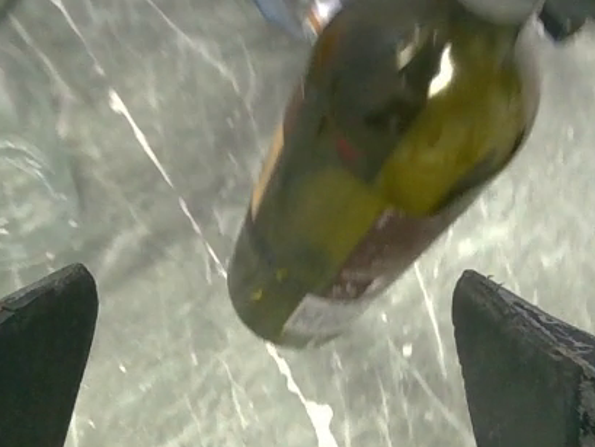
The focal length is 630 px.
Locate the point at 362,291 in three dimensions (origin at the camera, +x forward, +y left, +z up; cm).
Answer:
(25.2, -2.6, -2.7)

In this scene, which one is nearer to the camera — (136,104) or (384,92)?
(384,92)

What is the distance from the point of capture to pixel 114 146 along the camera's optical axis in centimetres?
48.7

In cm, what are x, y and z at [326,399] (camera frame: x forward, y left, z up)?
(43.3, -2.0, -12.0)

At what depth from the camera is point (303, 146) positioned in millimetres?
206

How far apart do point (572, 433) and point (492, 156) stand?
114 millimetres

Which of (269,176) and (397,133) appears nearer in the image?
(397,133)

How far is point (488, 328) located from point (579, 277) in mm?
431

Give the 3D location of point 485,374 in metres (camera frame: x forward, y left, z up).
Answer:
(0.122, -0.036, -0.029)

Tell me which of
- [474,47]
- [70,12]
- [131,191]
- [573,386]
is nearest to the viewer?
[573,386]

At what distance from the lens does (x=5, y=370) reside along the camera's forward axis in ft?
0.337

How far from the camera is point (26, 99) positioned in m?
0.361

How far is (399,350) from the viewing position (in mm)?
456

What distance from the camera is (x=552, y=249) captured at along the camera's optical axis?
1.682 feet

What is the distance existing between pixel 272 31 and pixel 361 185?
0.401 meters

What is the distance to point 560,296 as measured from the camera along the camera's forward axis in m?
0.496

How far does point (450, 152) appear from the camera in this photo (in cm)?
18.1

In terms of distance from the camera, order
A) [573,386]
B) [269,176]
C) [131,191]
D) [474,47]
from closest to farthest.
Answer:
[573,386] < [474,47] < [269,176] < [131,191]

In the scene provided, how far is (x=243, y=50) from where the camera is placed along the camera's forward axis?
54.6 centimetres

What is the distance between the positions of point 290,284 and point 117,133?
284 millimetres

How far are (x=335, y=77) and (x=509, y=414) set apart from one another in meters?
0.108

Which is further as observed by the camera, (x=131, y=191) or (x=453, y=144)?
(x=131, y=191)

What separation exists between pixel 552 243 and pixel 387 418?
0.672 feet
